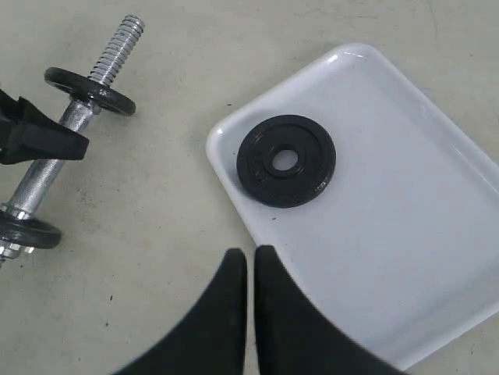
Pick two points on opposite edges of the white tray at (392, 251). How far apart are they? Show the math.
Actual span ≈ 26.3 cm
Edge pixels: (269, 91), (484, 318)
Span in pixels = √((484 − 269)² + (318 − 91)²) = 313 px
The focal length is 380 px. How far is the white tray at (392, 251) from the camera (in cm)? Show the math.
Distance from the camera = focal length × actual span / span in pixels = 380 × 26.3 / 313 = 31.9 cm
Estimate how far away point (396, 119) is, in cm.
35.4
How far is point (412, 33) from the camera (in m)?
0.390
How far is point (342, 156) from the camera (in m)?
0.353
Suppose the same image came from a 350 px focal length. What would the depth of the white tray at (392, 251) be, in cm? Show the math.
Distance from the camera = focal length × actual span / span in pixels = 350 × 26.3 / 313 = 29.4 cm
